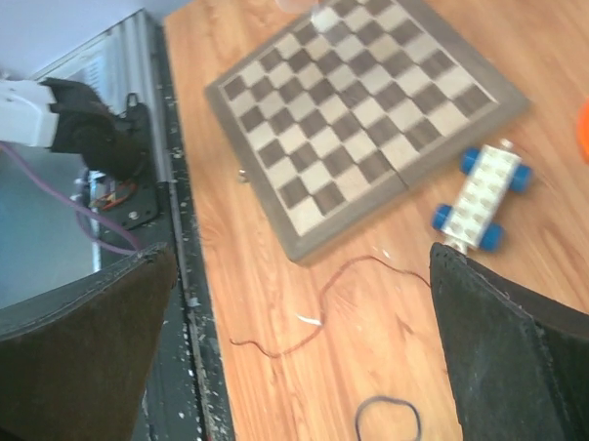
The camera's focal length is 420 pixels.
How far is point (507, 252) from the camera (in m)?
0.391
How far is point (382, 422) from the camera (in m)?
0.383
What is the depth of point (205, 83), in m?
0.614
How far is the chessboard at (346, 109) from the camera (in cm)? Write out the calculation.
Physical size ≈ 28.6 cm
Edges: (248, 180), (454, 31)
Apparent size = sqrt((454 - 248)^2 + (180 - 31)^2) = 254 px
Depth = focal length * physical size / apparent size = 420 * 28.6 / 254 = 47.3 cm
